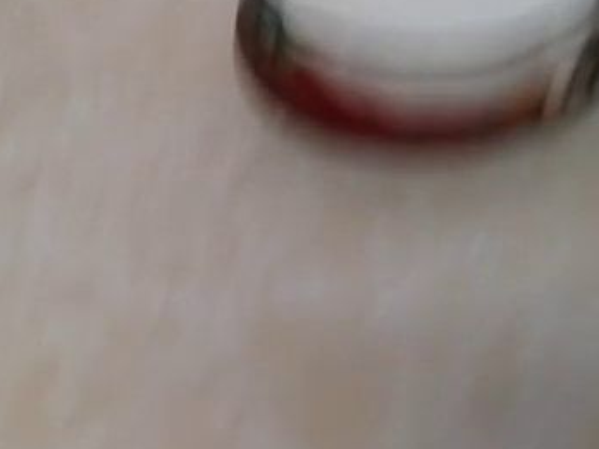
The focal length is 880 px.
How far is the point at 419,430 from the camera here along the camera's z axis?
0.861ft

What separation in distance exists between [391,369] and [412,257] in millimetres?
41

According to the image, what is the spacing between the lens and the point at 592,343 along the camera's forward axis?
266 mm

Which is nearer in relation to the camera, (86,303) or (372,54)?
(372,54)

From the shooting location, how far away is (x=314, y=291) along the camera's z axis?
0.30 m

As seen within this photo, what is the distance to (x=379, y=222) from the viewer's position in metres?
0.31

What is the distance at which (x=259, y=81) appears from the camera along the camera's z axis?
0.34 meters

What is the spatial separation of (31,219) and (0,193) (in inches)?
0.95

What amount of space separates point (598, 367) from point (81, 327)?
176 mm

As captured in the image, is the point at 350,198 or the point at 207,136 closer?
the point at 350,198

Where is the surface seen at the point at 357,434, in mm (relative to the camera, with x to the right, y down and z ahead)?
(18, 64, 266)

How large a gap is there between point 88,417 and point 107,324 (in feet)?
0.12

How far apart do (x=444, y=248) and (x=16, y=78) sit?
22.1cm

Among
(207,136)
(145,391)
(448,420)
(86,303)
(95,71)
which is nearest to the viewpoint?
(448,420)

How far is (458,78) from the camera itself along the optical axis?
28.0 cm

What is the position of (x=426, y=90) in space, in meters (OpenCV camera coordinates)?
(0.042, -0.044, 0.289)

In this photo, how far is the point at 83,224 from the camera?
33.6 centimetres

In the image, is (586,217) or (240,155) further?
(240,155)

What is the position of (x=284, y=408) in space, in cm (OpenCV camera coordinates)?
(-0.4, 5.8, 27.6)

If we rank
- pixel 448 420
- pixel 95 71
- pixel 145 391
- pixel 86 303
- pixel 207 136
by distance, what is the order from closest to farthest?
1. pixel 448 420
2. pixel 145 391
3. pixel 86 303
4. pixel 207 136
5. pixel 95 71

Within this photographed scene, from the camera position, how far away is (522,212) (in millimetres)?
296

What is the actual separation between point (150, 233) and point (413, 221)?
3.87 inches

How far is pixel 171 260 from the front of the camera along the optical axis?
317mm
